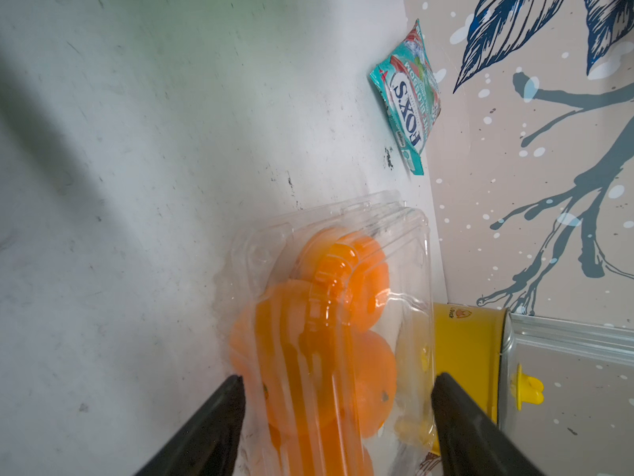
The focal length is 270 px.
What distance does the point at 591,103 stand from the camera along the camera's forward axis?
0.324m

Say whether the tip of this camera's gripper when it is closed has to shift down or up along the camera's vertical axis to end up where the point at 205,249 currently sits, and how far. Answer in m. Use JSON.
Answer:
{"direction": "up", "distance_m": 0.044}

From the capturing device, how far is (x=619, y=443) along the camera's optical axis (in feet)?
1.041

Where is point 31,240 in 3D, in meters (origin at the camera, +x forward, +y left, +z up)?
(0.109, 0.106, -0.001)

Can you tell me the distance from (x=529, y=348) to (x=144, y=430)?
60.5 centimetres

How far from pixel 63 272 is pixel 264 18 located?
18.0 centimetres

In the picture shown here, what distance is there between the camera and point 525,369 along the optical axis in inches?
17.53

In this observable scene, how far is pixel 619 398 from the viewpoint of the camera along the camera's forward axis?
35.7 cm

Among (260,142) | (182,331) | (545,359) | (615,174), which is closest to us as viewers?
(182,331)

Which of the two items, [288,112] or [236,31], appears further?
[288,112]

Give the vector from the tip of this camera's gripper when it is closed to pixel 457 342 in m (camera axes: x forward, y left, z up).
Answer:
(0.207, -0.158, -0.065)

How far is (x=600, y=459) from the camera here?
0.311m

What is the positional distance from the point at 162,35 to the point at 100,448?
18.1 cm

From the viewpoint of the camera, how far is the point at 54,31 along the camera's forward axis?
0.367 ft

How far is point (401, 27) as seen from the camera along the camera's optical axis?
353 millimetres

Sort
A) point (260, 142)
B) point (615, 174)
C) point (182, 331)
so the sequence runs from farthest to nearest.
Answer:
point (615, 174) > point (260, 142) > point (182, 331)

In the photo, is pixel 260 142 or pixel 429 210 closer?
pixel 260 142

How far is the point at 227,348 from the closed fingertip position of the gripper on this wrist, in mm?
98

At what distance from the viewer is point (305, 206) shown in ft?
0.716

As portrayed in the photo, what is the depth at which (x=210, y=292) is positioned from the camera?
161 mm

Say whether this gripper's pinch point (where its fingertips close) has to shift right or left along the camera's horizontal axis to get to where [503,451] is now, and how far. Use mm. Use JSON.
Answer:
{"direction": "right", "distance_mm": 34}

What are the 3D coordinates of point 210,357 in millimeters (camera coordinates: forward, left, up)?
(161, 61, -64)

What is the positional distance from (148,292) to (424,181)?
40.6 centimetres

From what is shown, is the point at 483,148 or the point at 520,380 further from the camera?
the point at 483,148

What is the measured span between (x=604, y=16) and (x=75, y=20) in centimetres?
50.3

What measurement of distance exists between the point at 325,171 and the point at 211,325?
145 mm

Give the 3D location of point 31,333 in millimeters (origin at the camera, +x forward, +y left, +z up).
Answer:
(110, 106, -33)
